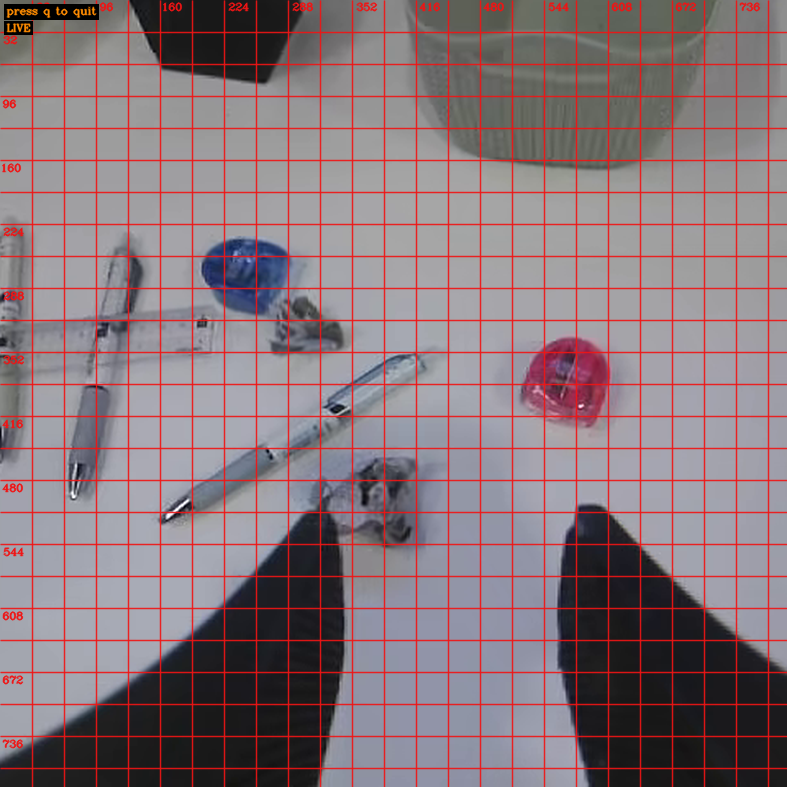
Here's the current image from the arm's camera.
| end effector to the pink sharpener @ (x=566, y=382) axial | 22.8 centimetres |
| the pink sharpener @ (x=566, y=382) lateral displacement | 5.9 centimetres to the right |
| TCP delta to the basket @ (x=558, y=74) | 5.9 centimetres to the right, then 4.0 centimetres up, then 29.9 centimetres forward |
